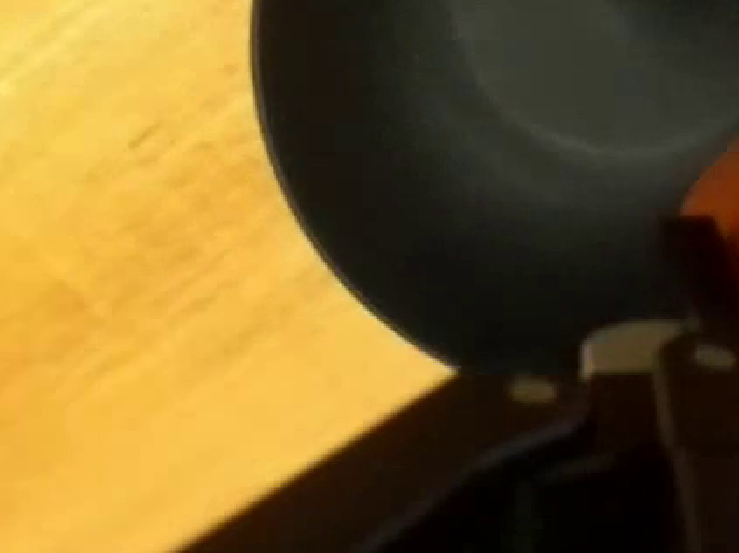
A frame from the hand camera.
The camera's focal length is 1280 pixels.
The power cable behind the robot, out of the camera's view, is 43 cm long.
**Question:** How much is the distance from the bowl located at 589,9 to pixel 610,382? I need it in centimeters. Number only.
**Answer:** 21.2

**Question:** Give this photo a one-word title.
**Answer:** Tabletop

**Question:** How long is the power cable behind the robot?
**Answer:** 43 cm

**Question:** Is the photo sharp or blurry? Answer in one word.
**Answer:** Blurry

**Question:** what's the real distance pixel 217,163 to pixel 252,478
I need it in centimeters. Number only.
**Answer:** 10.9

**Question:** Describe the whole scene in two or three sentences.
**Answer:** A dark, round, hollow item like a bowl or pan sits on a yellowish wood-grain surface. Dark gripper parts with pale round spots reach in from the bottom and right, and something orange shows at the right edge. The picture is rather blurry.

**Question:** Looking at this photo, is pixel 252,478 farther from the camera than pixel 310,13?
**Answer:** Yes.

